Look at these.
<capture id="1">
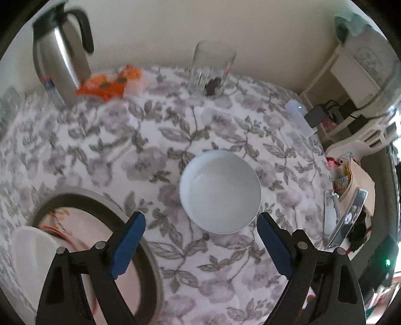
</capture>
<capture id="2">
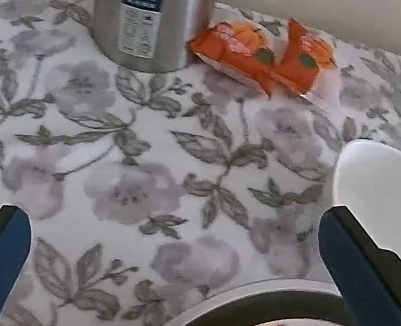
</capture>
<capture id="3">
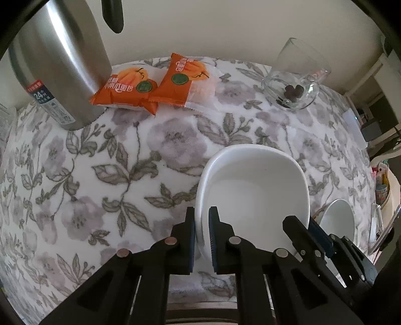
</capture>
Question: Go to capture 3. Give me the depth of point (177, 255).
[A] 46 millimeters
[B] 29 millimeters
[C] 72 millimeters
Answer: [C] 72 millimeters

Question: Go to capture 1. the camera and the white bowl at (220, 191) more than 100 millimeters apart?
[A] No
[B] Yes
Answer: [B] Yes

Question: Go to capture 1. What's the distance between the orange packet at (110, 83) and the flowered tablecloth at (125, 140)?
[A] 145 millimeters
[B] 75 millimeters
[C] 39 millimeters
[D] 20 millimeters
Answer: [A] 145 millimeters

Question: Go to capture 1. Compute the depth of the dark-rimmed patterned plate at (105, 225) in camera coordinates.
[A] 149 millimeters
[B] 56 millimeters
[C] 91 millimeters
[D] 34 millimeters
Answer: [A] 149 millimeters

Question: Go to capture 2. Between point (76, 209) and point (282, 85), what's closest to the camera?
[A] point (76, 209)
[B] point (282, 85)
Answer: [A] point (76, 209)

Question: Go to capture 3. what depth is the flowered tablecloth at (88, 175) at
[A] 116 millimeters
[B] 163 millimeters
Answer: [B] 163 millimeters

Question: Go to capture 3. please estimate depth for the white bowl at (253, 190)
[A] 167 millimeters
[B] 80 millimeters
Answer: [A] 167 millimeters

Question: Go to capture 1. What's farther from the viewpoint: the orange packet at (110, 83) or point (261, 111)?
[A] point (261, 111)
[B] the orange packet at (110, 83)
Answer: [A] point (261, 111)

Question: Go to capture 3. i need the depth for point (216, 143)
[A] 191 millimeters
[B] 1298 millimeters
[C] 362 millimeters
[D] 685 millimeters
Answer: [A] 191 millimeters

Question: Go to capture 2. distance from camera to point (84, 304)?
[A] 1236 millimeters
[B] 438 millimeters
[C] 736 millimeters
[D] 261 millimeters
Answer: [D] 261 millimeters

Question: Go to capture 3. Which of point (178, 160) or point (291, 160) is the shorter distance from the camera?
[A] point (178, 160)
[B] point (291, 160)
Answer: [B] point (291, 160)

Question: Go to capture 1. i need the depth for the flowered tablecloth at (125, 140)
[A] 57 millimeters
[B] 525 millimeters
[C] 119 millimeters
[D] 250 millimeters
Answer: [D] 250 millimeters

